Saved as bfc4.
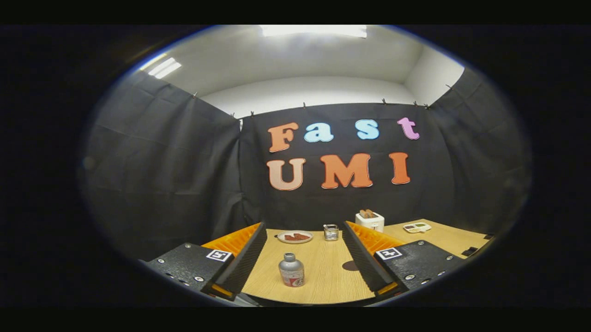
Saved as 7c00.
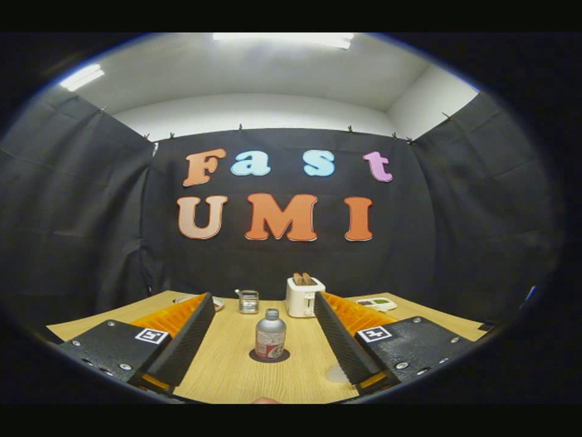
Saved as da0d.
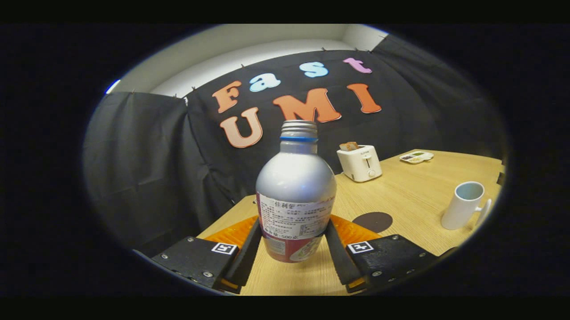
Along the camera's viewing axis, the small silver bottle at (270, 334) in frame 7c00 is 37.5 centimetres out.
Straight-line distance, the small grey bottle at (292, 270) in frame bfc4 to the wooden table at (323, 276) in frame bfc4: 16.7 centimetres.
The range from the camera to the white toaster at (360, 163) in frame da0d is 52.0 centimetres.
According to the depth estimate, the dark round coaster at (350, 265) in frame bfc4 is 48.0 centimetres from the camera.
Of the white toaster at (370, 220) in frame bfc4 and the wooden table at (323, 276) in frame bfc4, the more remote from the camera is the white toaster.
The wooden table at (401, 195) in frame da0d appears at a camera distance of 33.5 centimetres.
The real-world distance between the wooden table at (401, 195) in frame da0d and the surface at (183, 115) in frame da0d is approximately 159.8 centimetres.
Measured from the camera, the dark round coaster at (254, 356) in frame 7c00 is 39.0 centimetres away.
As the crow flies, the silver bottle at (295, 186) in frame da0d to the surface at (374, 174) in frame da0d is 54.0 centimetres.
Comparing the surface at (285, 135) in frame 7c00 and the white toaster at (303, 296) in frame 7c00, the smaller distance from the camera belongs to the white toaster at (303, 296) in frame 7c00.
